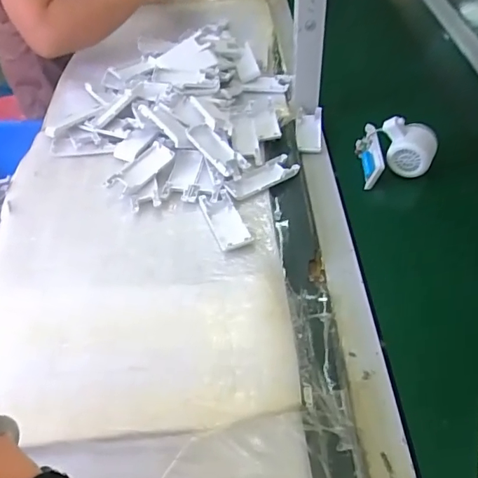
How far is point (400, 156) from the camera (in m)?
0.672
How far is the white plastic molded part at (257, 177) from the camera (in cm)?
68.1
